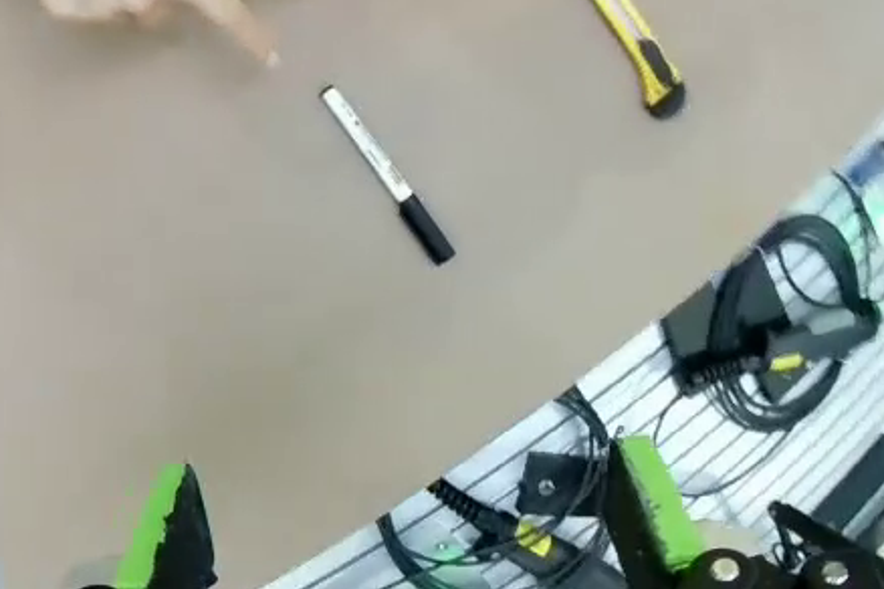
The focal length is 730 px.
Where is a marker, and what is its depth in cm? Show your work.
Location: (410, 206)
Endpoints: (326, 87), (447, 261)
Span in pixels = √((447 − 326)² + (261 − 87)²) = 212 px
True span ≈ 13.7 cm
Depth = focal length × true span ÷ span in pixels = 730 × 13.7 ÷ 212 = 47.2 cm
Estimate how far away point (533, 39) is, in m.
0.48
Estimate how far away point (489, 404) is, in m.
0.50
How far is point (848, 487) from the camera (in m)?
0.72
